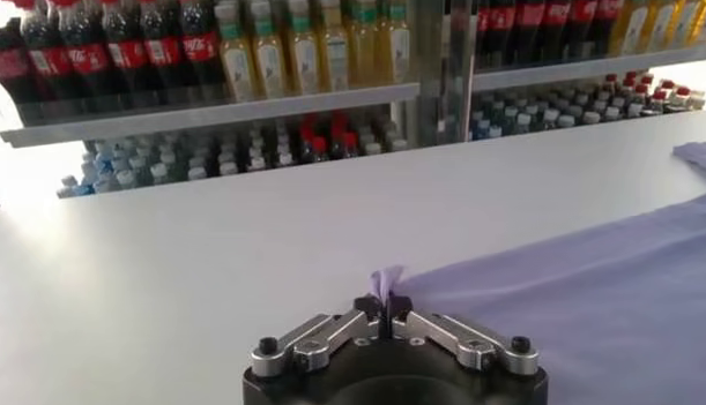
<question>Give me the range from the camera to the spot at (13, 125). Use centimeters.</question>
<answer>80.9 centimeters</answer>
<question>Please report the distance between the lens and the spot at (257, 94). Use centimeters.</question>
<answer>85.8 centimeters</answer>
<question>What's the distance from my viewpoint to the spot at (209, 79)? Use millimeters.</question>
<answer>833 millimeters</answer>
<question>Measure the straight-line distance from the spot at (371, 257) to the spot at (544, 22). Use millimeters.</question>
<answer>927 millimeters</answer>
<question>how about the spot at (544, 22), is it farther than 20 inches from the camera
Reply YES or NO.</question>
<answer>YES</answer>
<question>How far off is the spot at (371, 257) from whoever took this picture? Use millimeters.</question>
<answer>264 millimeters</answer>
